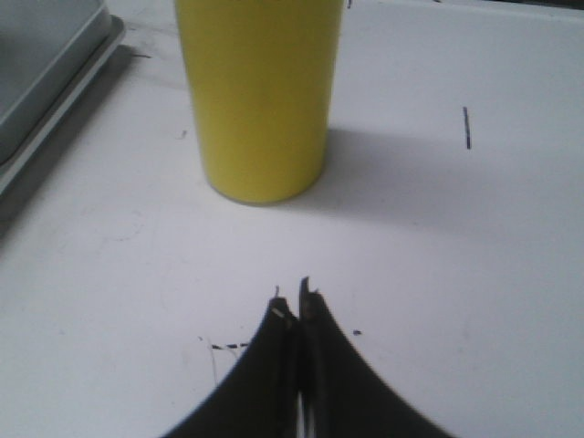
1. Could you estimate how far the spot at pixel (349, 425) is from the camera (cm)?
About 6.3 cm
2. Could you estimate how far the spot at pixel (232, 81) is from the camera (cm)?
About 17.6 cm
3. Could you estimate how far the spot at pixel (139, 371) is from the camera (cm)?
About 16.2 cm
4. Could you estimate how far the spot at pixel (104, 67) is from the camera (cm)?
About 29.0 cm
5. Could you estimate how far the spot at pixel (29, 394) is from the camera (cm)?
About 15.5 cm
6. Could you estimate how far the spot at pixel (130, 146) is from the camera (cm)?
About 24.1 cm
